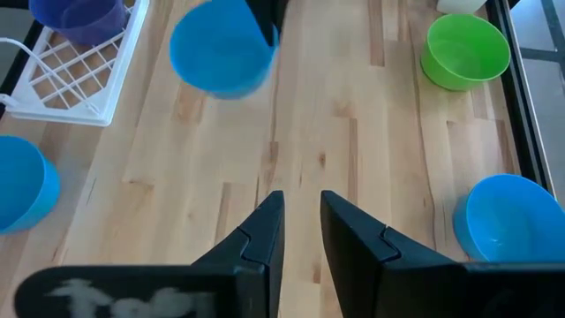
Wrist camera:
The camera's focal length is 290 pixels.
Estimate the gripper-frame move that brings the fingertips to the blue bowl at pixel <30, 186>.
left 32.3 centimetres, down 10.4 centimetres, forward 22.4 centimetres
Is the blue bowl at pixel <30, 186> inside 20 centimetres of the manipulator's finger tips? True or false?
false
